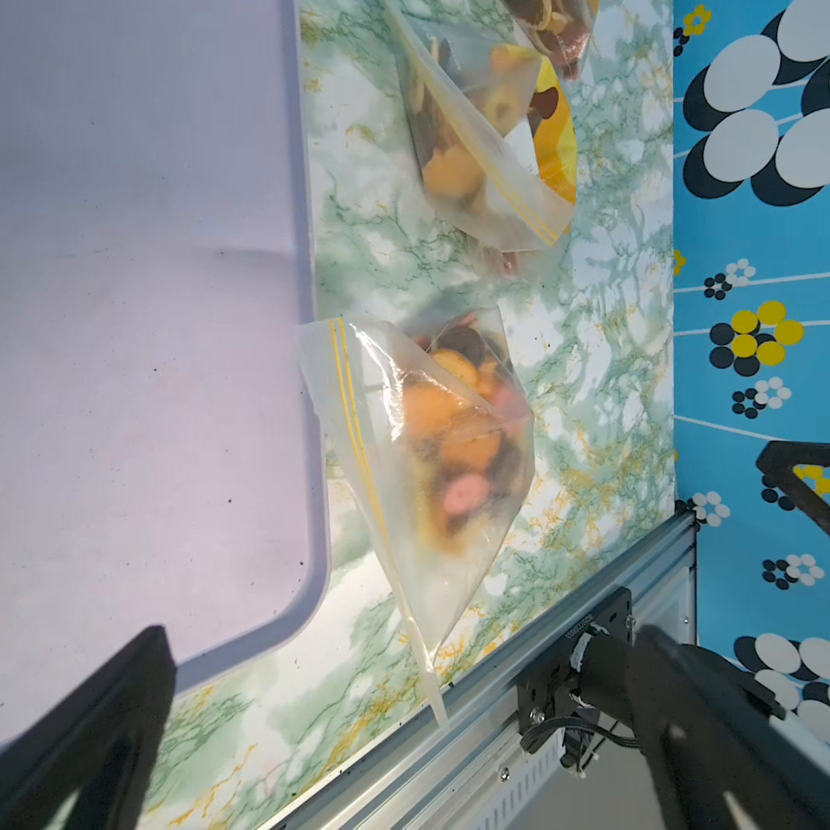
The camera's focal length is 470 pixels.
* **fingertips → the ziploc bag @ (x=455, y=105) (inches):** 10.1
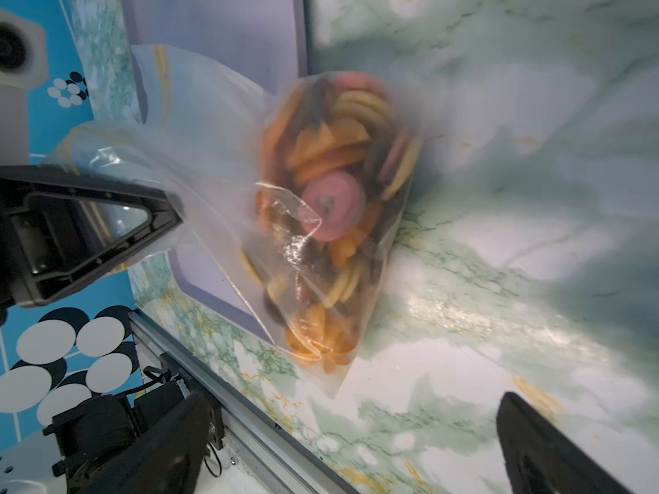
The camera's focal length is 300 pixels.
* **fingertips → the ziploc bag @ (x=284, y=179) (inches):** 3.6
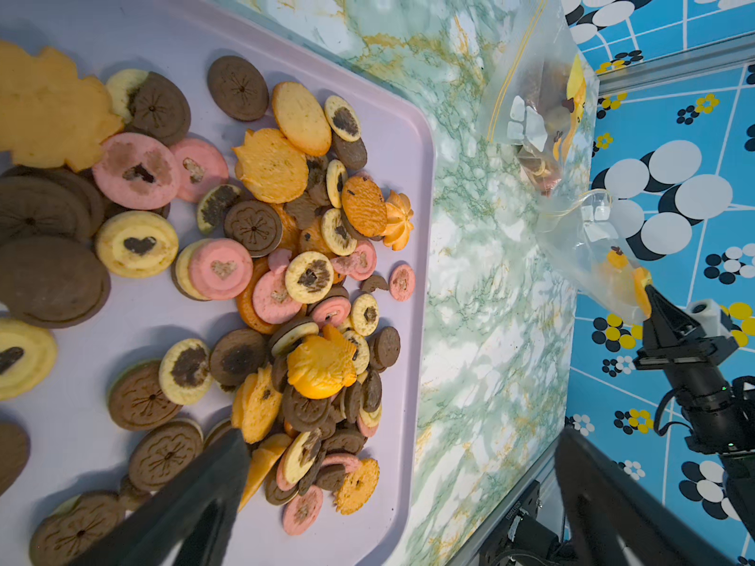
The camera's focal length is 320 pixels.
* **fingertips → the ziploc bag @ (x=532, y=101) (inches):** 16.2
